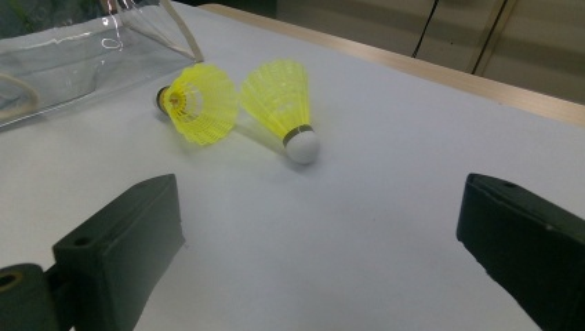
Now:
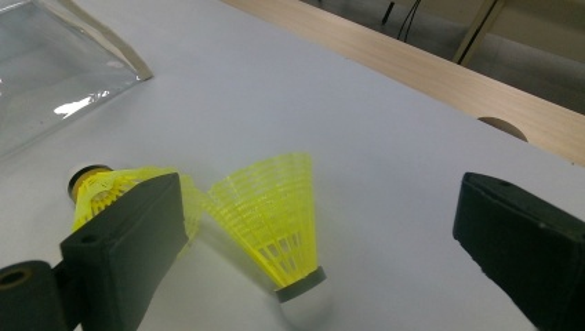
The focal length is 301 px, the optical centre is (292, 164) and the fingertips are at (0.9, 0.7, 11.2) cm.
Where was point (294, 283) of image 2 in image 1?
[292, 129]
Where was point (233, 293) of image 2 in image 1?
[256, 153]
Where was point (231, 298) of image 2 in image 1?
[254, 156]
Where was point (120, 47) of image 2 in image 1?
[187, 36]
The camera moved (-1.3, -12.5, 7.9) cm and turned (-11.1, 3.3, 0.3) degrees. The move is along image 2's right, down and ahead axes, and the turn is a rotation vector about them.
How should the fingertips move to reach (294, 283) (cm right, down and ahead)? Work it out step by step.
Same point in image 1: (292, 129)
Lens distortion: small
With the camera's turn undone = (292, 129) rotated by (11.1, -3.3, -0.3) degrees = (274, 68)
Parallax in y = 68 - 283 = -215 px
Pixels from centre = 68 - 164 = -96 px
Depth = (focal length · move down - pixels from centre · move ahead) / parallax = (301 · (-12.5) - (-96) · 7.9) / (-215) = (-3762.5 - (-758.4)) / (-215) = -3004.1 / (-215) = 14.0 cm
Right of the camera = (x - centre x) · depth / focal length = (294 - 292) · 14.0 / 301 = 0.1 cm
Down from the camera = (y - centre y) · depth / focal length = (283 - 164) · 14.0 / 301 = 5.5 cm
From the fingertips = (right, down, depth) - fingertips = (0.1, 5.5, 14.0) - (0.9, 0.7, 11.2) = (-0.8, 4.8, 2.8) cm
Between the fingers? no
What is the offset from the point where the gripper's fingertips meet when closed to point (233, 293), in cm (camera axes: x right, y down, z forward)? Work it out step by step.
Same point in image 1: (256, 153)
Lens distortion: small
With the camera's turn undone = (256, 153) rotated by (11.1, -3.3, -0.3) degrees = (237, 93)
Parallax in y = 93 - 293 = -200 px
Pixels from centre = 93 - 164 = -71 px
Depth = (focal length · move down - pixels from centre · move ahead) / parallax = (301 · (-12.5) - (-71) · 7.9) / (-200) = (-3762.5 - (-560.9)) / (-200) = -3201.6 / (-200) = 16.0 cm
Right of the camera = (x - centre x) · depth / focal length = (233 - 292) · 16.0 / 301 = -3.1 cm
Down from the camera = (y - centre y) · depth / focal length = (293 - 164) · 16.0 / 301 = 6.9 cm
From the fingertips = (right, down, depth) - fingertips = (-3.1, 6.9, 16.0) - (0.9, 0.7, 11.2) = (-4.0, 6.2, 4.8) cm
Between the fingers? no
